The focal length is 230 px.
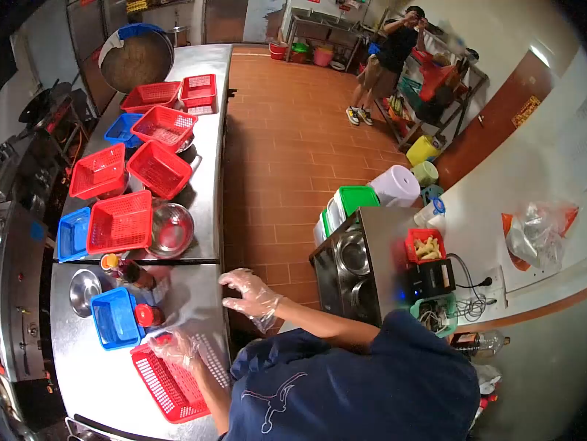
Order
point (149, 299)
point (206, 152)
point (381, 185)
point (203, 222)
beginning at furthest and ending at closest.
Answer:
point (381, 185) > point (206, 152) > point (203, 222) > point (149, 299)

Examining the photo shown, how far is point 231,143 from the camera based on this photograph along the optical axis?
6.593 feet

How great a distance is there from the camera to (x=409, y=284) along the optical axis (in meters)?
0.812

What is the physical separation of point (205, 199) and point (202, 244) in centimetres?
18.6

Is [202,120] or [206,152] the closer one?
[206,152]

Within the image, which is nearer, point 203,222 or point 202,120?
point 203,222

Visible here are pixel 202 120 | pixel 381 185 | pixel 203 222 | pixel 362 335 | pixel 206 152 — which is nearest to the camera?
pixel 362 335

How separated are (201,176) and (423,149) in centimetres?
257.9

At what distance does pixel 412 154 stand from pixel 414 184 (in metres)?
1.432

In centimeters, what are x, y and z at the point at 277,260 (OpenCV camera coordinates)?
(-11.1, 28.7, 159.3)

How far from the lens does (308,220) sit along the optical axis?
185.9cm

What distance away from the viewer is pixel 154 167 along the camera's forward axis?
743 mm

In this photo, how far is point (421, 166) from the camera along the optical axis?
2.340 meters

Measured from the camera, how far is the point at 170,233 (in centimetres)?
68.1

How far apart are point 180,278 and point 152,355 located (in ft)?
0.942

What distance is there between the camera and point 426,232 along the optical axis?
2.968ft

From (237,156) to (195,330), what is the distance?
164.1cm

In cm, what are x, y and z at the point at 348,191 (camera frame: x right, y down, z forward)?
(31.4, -16.4, 125.1)

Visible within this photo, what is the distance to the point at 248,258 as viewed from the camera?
5.174ft

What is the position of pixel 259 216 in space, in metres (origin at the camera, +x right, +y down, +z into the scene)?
(-0.265, -0.029, 1.724)

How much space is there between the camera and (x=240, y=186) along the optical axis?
179.9 centimetres

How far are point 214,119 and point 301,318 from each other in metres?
0.993

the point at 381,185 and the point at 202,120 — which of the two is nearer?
the point at 202,120
